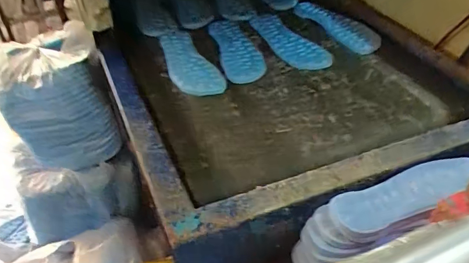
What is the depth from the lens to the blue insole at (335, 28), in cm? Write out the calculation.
Edges: (301, 2), (376, 51)
Physical size across the view ≈ 19.4 cm
Apparent size = √((376 - 301)² + (51 - 2)²) = 90 px
Focal length ≈ 410 px
Depth = focal length × physical size / apparent size = 410 × 19.4 / 90 = 88.4 cm
